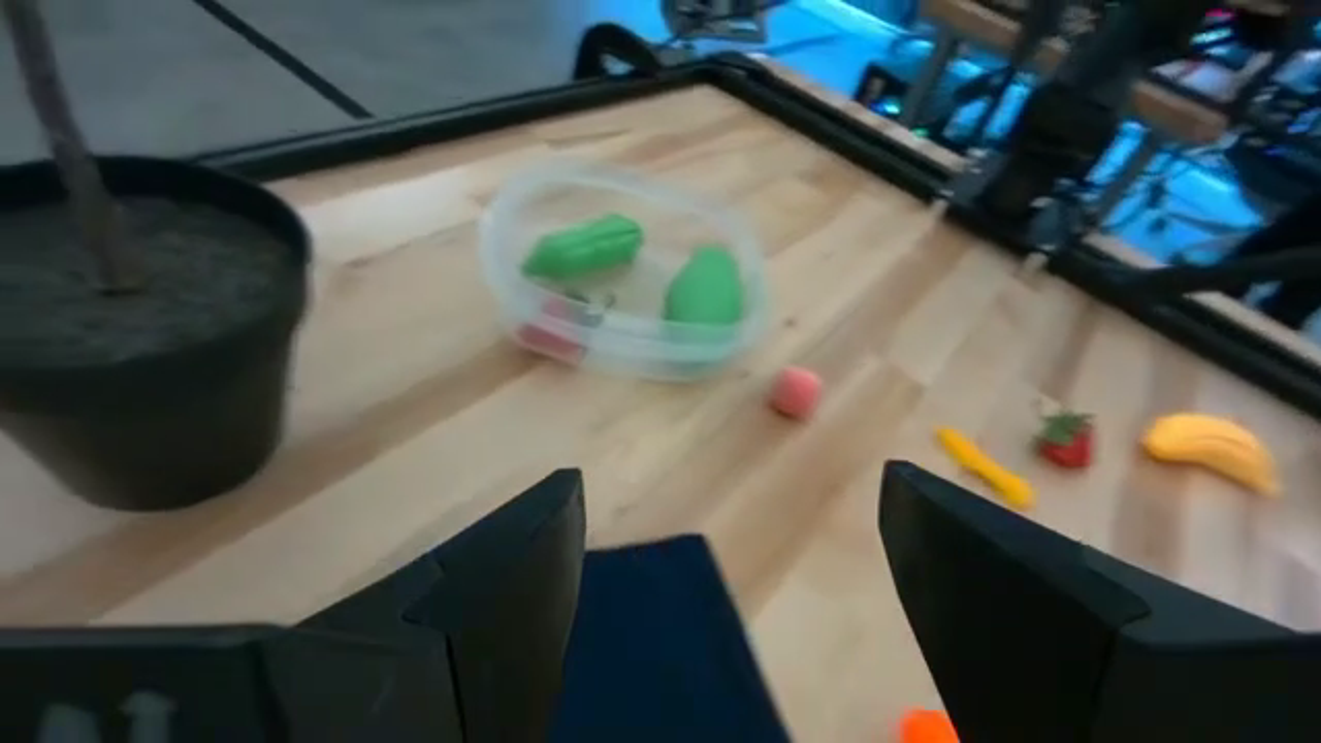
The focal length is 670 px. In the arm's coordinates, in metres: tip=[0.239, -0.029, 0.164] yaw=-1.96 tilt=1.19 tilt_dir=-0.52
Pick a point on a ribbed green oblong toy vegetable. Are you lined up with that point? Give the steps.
Ribbed green oblong toy vegetable: at (599, 246)
Spot straight below the gripper: below the picture
Error right in the picture: about -0.008 m
Error up in the picture: about 0.302 m
Picture right, in the arm's axes = (cos(yaw), sin(yaw)) = (cos(-1.96), sin(-1.96)) = (-0.379, -0.925)
Picture up, in the arm's axes = (-sin(yaw), cos(yaw)) = (0.925, -0.379)
Move = error right * picture right + error up * picture up = -0.008 * (-0.379, -0.925) + 0.302 * (0.925, -0.379) = (0.282, -0.107) m
Target = tip + move = (0.239, -0.029) + (0.282, -0.107) = (0.521, -0.136) m
Length of the move = sqrt(0.282^2 + (-0.107)^2) = 0.302 m
Lined up (within 0.02 m)? 0.302 >= 0.02, so no
